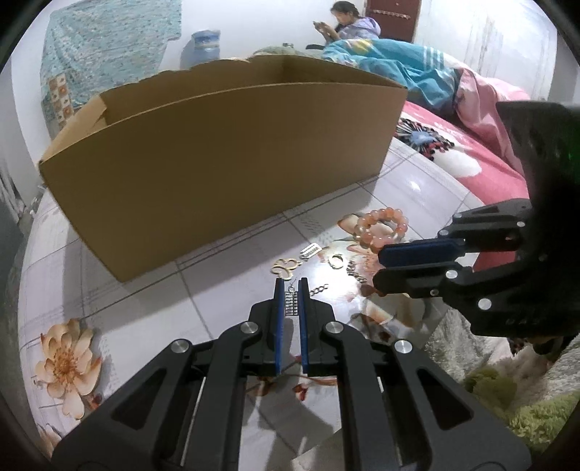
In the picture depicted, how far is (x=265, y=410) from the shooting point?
0.097 meters

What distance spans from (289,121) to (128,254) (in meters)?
0.139

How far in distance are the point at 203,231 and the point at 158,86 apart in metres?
0.226

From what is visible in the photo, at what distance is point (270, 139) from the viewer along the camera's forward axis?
5.14 inches

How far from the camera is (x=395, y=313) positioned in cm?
14.3

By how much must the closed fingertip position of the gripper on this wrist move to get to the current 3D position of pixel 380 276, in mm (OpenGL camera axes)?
(54, 9, 6)

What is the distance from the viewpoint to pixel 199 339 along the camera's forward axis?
4.79 inches

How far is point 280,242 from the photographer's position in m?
0.178

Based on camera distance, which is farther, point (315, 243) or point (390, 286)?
point (315, 243)

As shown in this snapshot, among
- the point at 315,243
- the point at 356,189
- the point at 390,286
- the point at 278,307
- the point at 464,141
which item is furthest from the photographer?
the point at 464,141

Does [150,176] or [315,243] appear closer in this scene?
[150,176]

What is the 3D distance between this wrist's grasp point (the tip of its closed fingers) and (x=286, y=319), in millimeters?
23

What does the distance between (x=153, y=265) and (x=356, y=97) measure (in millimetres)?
198

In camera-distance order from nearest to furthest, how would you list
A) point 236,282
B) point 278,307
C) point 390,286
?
1. point 278,307
2. point 390,286
3. point 236,282

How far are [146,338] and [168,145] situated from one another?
0.122m

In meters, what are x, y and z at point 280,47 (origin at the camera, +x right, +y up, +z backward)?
(-0.048, 0.786, -0.707)

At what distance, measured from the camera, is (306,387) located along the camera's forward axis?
0.356ft

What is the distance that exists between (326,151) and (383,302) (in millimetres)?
124

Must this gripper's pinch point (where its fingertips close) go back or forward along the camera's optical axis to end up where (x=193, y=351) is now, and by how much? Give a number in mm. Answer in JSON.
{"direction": "back", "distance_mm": 64}

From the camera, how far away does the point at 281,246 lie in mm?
175

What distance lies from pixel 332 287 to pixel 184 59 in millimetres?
2184

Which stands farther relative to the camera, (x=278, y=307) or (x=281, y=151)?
(x=281, y=151)

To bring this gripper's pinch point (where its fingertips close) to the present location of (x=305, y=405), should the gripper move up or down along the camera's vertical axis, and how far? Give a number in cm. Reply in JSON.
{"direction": "down", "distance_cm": 6.5}

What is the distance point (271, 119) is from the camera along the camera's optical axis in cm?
12.0

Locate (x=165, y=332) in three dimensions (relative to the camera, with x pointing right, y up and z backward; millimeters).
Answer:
(-84, -66, -120)

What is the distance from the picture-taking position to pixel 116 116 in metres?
0.194

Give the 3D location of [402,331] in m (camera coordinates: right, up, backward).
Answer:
(0.079, -0.071, -0.134)
